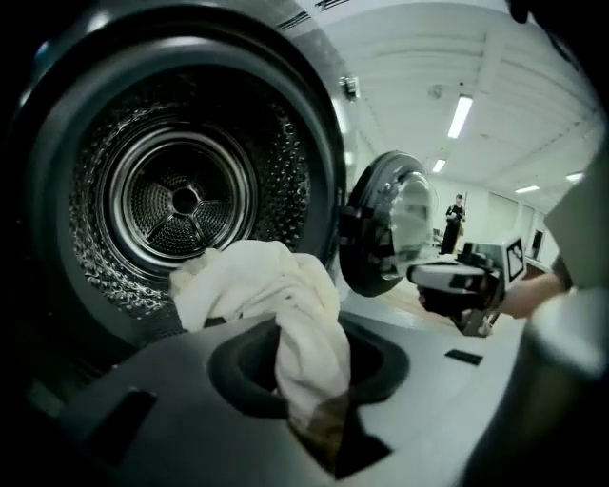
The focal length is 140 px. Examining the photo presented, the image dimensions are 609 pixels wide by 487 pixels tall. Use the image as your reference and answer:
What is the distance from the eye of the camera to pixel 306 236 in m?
0.347

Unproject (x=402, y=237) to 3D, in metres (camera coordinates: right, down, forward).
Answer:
(0.236, -0.012, 0.308)

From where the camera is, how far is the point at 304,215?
0.462 metres

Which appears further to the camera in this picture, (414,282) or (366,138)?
(366,138)

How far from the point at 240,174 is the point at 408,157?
0.592 metres

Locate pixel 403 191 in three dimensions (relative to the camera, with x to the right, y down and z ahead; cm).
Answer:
(24.1, -12.4, 29.9)

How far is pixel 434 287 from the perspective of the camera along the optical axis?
5.60 inches

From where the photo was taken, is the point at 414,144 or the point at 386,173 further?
the point at 414,144

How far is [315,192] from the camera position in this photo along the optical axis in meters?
0.297

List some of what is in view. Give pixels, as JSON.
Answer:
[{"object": "cream cloth", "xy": [285, 304]}]

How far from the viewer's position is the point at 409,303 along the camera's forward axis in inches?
36.38

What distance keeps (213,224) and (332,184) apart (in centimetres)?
49.6

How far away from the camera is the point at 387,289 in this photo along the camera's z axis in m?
0.445

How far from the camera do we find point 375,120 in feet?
7.809

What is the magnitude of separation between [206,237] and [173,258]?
14.7 cm

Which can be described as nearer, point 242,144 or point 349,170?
point 349,170

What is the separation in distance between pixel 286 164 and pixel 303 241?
0.270 meters

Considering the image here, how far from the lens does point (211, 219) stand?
51.0 cm
